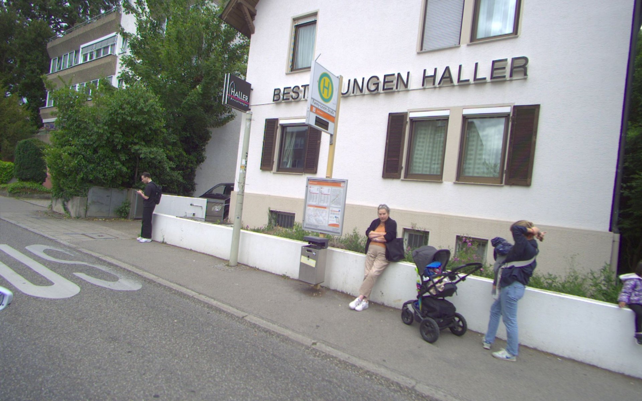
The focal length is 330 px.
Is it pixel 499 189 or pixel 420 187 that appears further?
pixel 420 187

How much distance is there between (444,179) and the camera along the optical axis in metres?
7.69

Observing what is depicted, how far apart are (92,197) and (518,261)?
13.0 meters

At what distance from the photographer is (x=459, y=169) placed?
7.58m

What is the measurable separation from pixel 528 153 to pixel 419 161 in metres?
2.41

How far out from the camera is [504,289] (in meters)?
3.94

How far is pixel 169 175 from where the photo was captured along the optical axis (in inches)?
534

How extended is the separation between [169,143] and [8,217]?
5801mm

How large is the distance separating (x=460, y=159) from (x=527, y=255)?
14.4 feet

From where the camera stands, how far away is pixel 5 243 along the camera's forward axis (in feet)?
21.9

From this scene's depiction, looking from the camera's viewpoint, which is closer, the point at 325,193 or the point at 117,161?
the point at 325,193

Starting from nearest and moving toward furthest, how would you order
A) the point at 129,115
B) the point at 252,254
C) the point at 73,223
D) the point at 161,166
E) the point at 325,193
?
the point at 325,193
the point at 252,254
the point at 73,223
the point at 129,115
the point at 161,166

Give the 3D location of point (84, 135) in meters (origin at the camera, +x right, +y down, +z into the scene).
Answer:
(-8.04, -2.43, 11.16)

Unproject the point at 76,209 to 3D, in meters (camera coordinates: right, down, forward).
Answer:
(-8.49, 0.00, 11.37)

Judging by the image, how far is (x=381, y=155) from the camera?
860 cm

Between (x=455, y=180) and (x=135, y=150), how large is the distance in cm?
1063

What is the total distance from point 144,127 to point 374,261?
34.4ft

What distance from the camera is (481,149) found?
25.3ft

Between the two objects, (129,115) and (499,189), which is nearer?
(499,189)

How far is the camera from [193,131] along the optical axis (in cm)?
1572

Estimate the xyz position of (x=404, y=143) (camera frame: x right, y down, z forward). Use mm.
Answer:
(2024, -1567, 8121)

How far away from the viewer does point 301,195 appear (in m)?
9.93

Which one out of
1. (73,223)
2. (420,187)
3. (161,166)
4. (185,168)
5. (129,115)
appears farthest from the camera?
(185,168)
